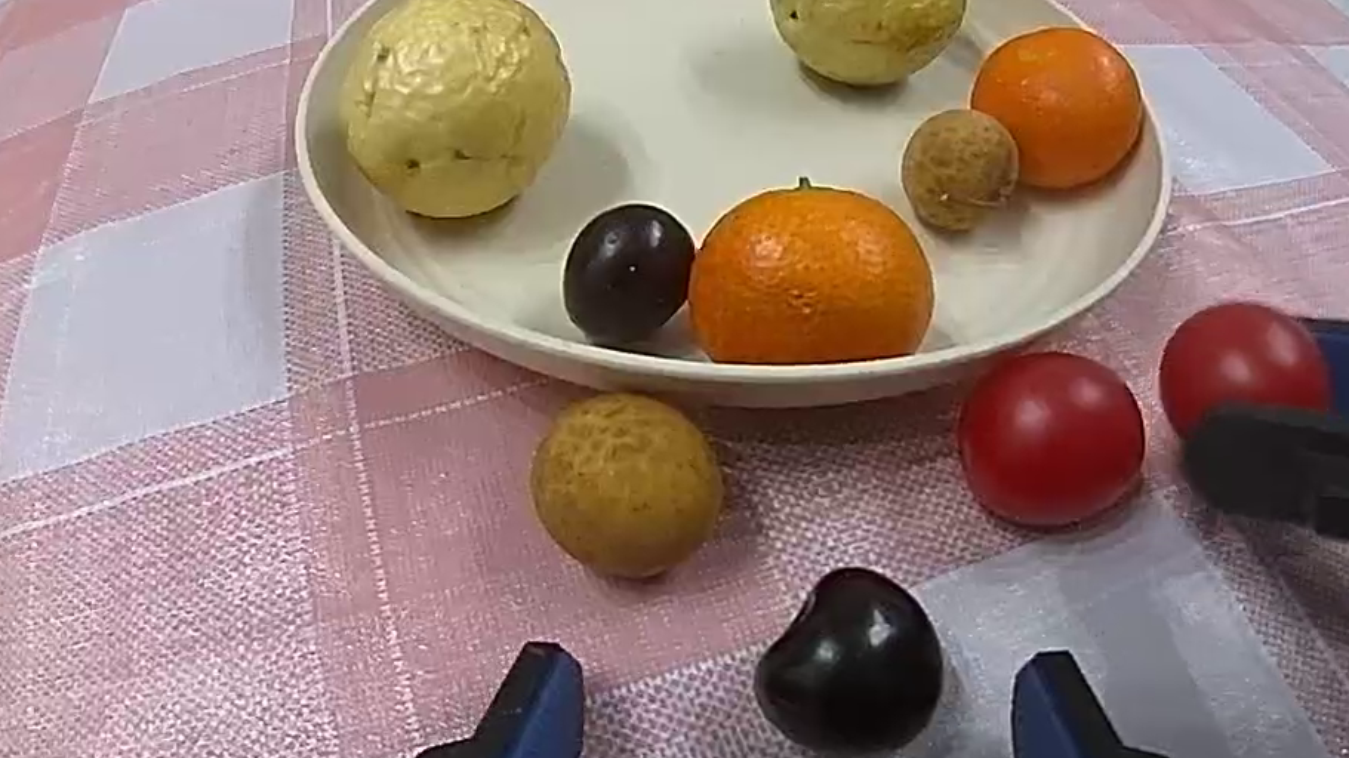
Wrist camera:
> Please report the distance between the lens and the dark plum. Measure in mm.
115mm
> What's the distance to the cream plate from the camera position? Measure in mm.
219mm
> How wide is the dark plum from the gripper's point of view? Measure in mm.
24mm
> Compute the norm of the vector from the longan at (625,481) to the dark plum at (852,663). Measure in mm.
40mm
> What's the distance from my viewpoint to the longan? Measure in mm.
125mm
